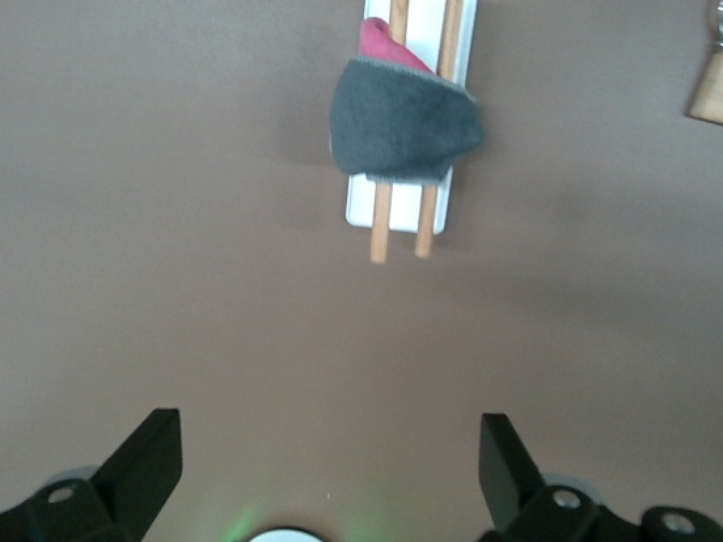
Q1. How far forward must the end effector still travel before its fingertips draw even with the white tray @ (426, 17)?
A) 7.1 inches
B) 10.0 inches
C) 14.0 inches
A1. C

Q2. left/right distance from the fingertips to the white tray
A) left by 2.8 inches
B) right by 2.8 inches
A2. B

